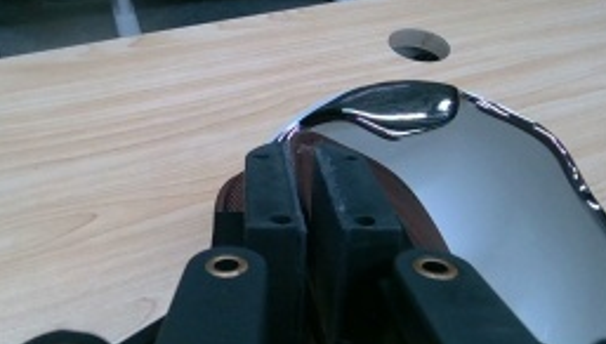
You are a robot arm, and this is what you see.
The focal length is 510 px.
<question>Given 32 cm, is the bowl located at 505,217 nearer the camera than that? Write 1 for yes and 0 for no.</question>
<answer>1</answer>
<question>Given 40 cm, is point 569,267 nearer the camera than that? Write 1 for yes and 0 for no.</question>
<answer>1</answer>
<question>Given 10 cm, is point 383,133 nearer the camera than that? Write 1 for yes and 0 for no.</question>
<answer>0</answer>
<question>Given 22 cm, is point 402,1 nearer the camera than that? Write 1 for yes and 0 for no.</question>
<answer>0</answer>
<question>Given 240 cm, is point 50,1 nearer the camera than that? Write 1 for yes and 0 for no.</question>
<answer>1</answer>
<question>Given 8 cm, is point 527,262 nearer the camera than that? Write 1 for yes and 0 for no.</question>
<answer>0</answer>
